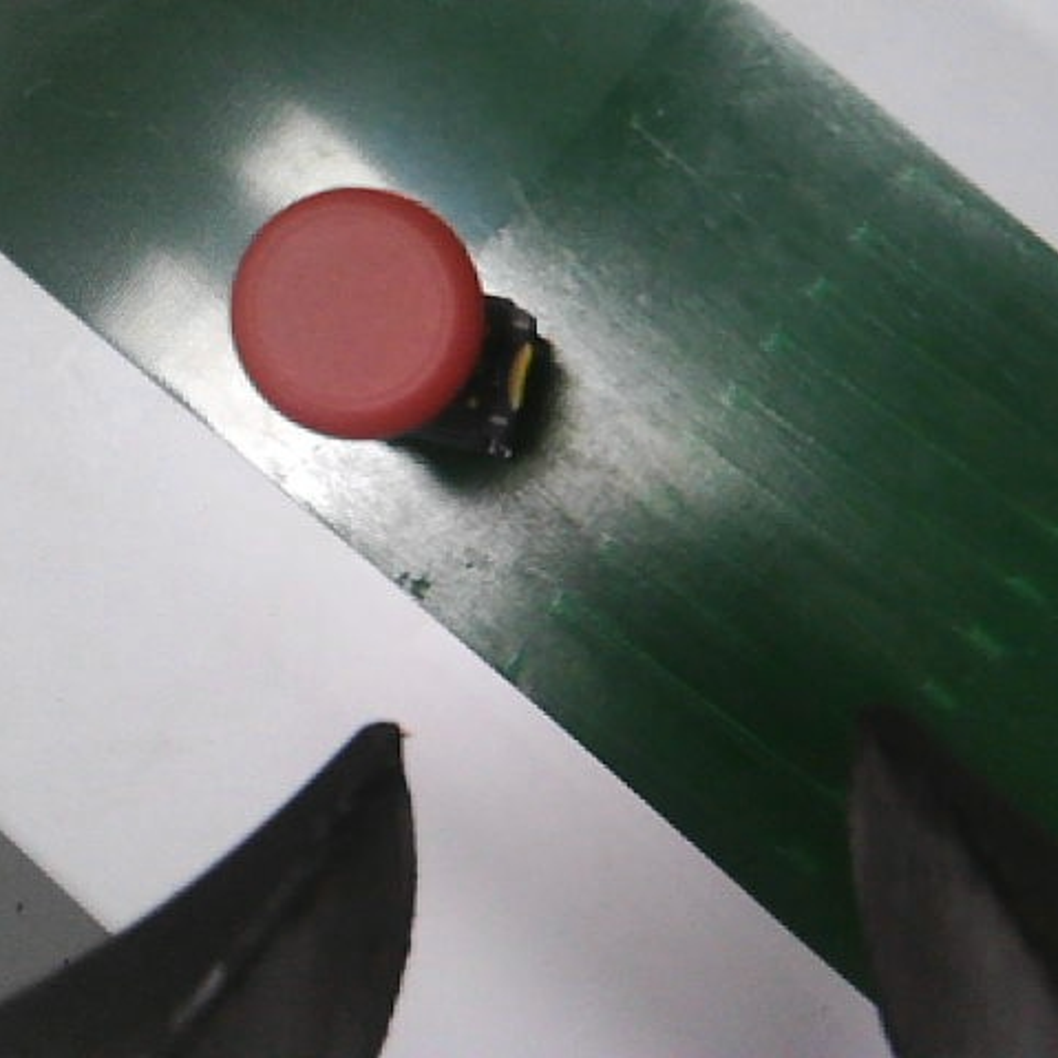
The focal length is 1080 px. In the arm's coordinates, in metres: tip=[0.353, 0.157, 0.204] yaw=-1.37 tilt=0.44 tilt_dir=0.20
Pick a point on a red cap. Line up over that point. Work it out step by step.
Red cap: at (356, 290)
Where the gripper would land: (651, 697)
Offset right in the image ~ -0.044 m
Offset up in the image ~ 0.070 m
Image right, in the arm's axes = (cos(yaw), sin(yaw)) = (cos(-1.37), sin(-1.37)) = (0.199, -0.980)
Image up, in the arm's axes = (-sin(yaw), cos(yaw)) = (0.980, 0.199)
Move = offset right * image right + offset up * image up = -0.044 * (0.199, -0.980) + 0.070 * (0.980, 0.199) = (0.060, 0.057) m
New position = tip + move = (0.353, 0.157) + (0.060, 0.057) = (0.413, 0.214) m
Distance to move = sqrt(0.060**2 + 0.057**2) = 0.083 m
Lined up before moving (within 0.02 m)? 0.083 >= 0.02, so no
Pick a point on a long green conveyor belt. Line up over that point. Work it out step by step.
Long green conveyor belt: at (862, 456)
Where the gripper would land: (651, 697)
Offset right in the image ~ 0.047 m
Offset up in the image ~ 0.050 m
Image right, in the arm's axes = (cos(yaw), sin(yaw)) = (cos(-1.37), sin(-1.37)) = (0.199, -0.980)
Image up, in the arm's axes = (-sin(yaw), cos(yaw)) = (0.980, 0.199)
Move = offset right * image right + offset up * image up = 0.047 * (0.199, -0.980) + 0.050 * (0.980, 0.199) = (0.058, -0.036) m
New position = tip + move = (0.353, 0.157) + (0.058, -0.036) = (0.411, 0.121) m
Distance to move = sqrt(0.058**2 + (-0.036)**2) = 0.068 m
Lined up before moving (within 0.02 m)? 0.068 >= 0.02, so no
